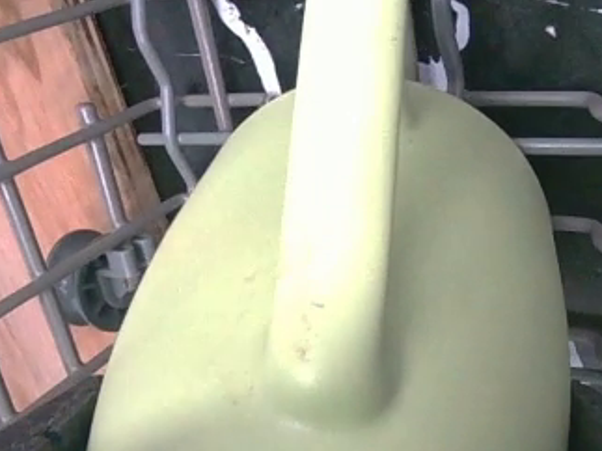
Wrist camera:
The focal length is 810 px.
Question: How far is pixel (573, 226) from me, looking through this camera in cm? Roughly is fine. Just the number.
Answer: 18

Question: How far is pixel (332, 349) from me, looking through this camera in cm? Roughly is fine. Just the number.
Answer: 9

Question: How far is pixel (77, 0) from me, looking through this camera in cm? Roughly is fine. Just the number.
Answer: 23

